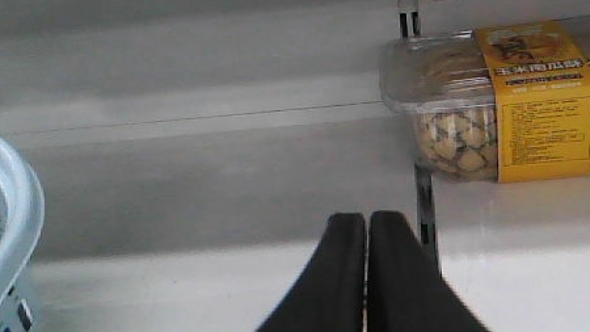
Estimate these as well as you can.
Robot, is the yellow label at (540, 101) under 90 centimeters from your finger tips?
Yes.
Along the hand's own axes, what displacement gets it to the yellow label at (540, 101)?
13.2 centimeters right, 9.9 centimeters down, 33.9 centimeters forward.
